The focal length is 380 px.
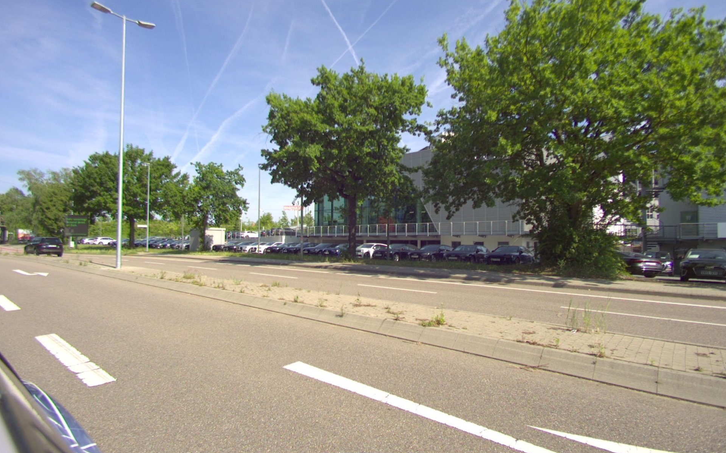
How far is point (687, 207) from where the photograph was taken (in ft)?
104

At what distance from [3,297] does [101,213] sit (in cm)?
4696

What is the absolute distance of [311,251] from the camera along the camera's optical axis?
30719mm

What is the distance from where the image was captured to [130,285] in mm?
11340

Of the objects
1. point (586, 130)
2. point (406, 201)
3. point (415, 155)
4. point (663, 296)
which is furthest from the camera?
point (415, 155)

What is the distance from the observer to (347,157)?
815 inches

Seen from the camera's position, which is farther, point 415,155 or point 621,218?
point 415,155

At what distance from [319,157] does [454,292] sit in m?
11.6

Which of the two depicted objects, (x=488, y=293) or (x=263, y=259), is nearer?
(x=488, y=293)

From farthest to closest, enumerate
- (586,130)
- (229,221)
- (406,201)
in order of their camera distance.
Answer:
(229,221) → (406,201) → (586,130)

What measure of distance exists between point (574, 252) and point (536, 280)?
9.67 feet

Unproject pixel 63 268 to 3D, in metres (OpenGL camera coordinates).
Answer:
(-14.17, -1.92, -17.75)

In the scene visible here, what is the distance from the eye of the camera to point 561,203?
15859 mm

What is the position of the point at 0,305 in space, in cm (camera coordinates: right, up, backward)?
(-802, -170, -827)

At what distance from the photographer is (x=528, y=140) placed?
64.9ft

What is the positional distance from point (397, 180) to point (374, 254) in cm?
715

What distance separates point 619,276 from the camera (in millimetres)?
14195

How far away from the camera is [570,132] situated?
15517 mm

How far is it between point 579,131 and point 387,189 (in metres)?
10.4

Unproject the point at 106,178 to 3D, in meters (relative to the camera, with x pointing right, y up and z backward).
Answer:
(-31.04, 5.66, -45.40)

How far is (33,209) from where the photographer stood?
251ft

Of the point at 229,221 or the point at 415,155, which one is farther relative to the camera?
the point at 415,155

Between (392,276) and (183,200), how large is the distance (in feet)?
83.8
